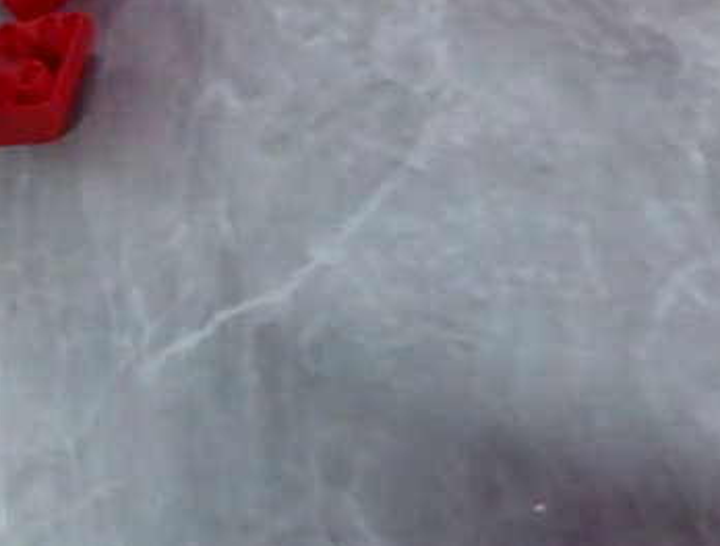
From the lens, the spot at pixel <553, 325> is about 17.7 centimetres away.
From the lens, the spot at pixel <30, 137> is about 23.6 centimetres away.
From the lens, the spot at pixel <125, 17> is about 25.0 centimetres away.
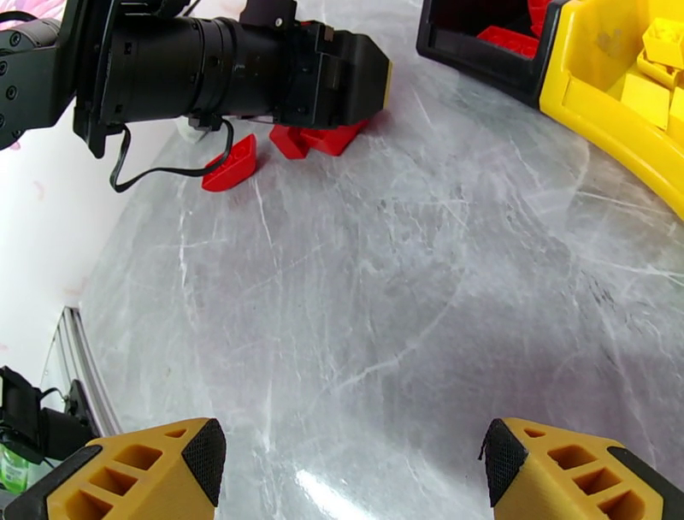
From the lens, the spot at pixel <315, 312> is about 22.0 centimetres away.
From the lens, the spot at pixel <252, 175> is about 31.7 centimetres away.
From the lens, the spot at pixel <191, 108> is about 15.3 centimetres away.
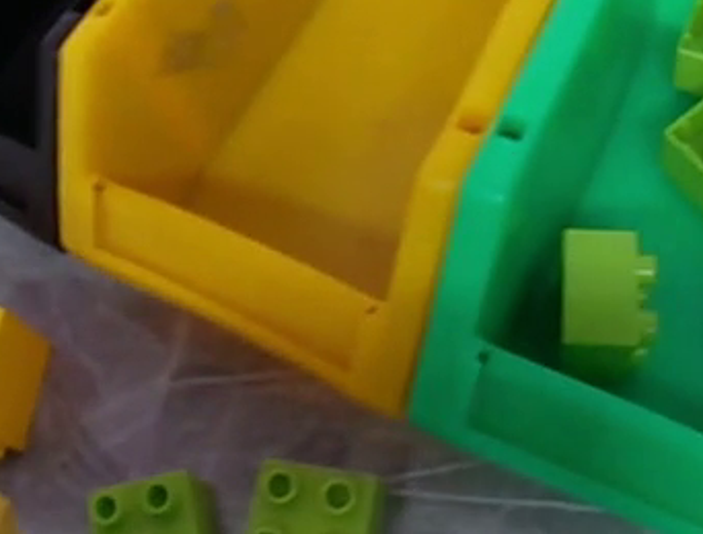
From the lens, the spot at pixel <208, 179> is about 29.2 centimetres away.
From the lens, the spot at pixel <136, 512> is about 22.9 centimetres away.
From the lens, the spot at pixel <38, 510> is about 25.5 centimetres away.
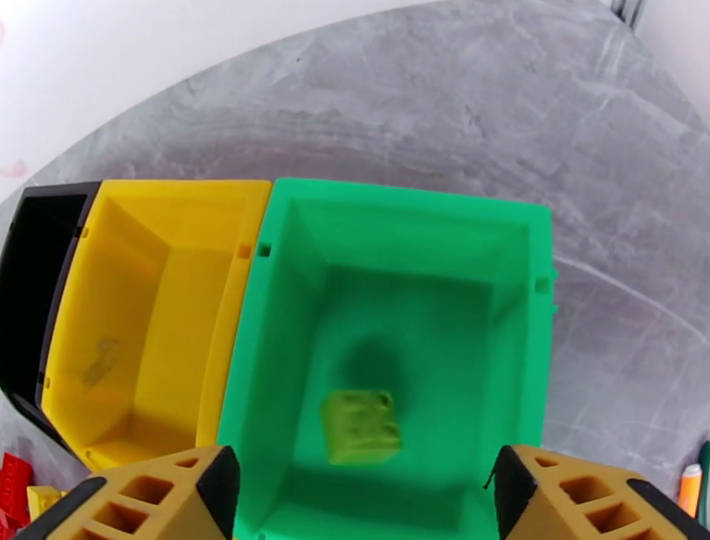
From the lens, the spot at pixel <366, 321> is about 21.7 centimetres away.
From the lens, the spot at pixel <168, 295> is about 24.4 centimetres away.
From the lens, the spot at pixel <317, 417> is about 20.4 centimetres away.
